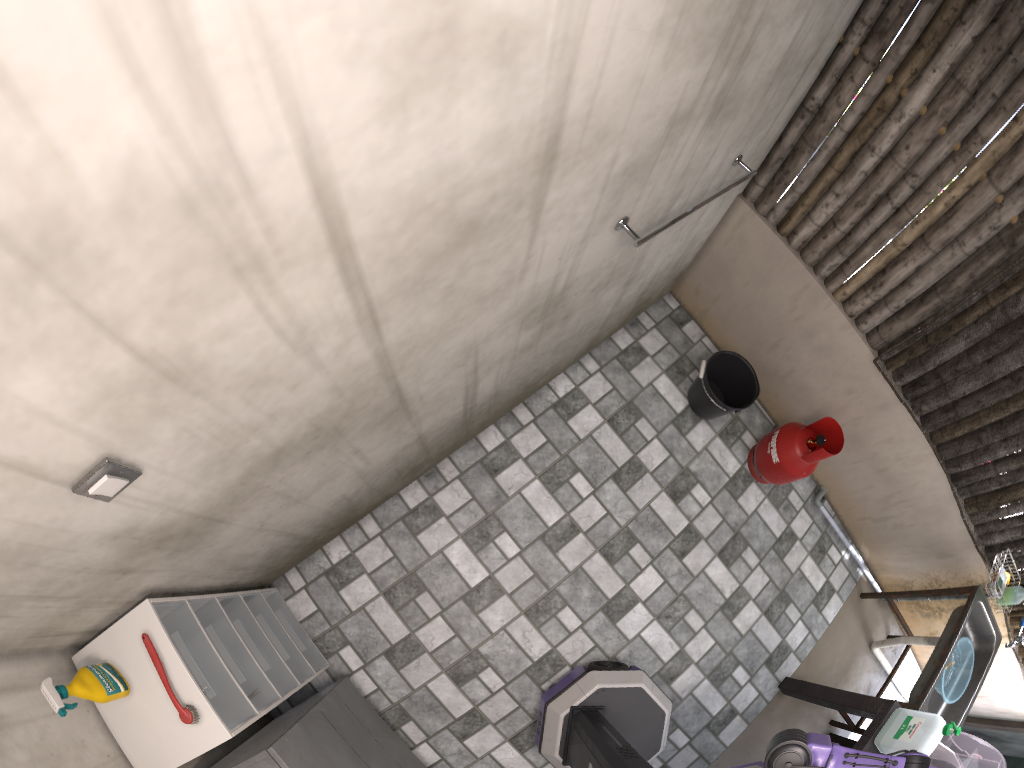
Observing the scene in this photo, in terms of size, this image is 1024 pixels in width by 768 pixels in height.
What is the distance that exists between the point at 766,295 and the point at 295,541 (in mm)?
2059

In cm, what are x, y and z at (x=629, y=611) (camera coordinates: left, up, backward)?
(-48.7, -94.2, -171.2)

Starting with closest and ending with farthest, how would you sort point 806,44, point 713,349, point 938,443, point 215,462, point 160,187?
1. point 160,187
2. point 215,462
3. point 806,44
4. point 938,443
5. point 713,349

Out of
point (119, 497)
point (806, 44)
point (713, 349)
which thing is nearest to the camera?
point (119, 497)

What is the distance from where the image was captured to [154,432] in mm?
494

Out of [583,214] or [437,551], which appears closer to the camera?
[583,214]

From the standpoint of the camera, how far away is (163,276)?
0.347 m

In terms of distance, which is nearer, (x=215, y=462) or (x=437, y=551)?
(x=215, y=462)

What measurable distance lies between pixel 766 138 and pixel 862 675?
2.629 meters

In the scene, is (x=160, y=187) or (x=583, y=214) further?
(x=583, y=214)

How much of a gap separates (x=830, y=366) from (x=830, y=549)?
1003 mm

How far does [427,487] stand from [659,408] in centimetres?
109.3

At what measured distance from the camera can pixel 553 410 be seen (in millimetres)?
2001

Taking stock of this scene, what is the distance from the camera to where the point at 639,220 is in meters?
1.118

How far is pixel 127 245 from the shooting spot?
0.954ft

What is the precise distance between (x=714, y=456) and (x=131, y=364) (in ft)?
7.012

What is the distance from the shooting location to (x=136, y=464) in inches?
19.87

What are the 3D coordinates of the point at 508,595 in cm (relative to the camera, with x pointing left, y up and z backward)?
(1.4, -83.8, -170.0)

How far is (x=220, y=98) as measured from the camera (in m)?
0.259

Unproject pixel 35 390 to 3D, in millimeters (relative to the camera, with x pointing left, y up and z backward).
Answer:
(487, -7, -291)

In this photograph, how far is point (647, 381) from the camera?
82.57 inches

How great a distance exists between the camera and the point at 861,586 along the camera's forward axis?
1.802m

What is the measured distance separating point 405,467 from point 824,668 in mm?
2254
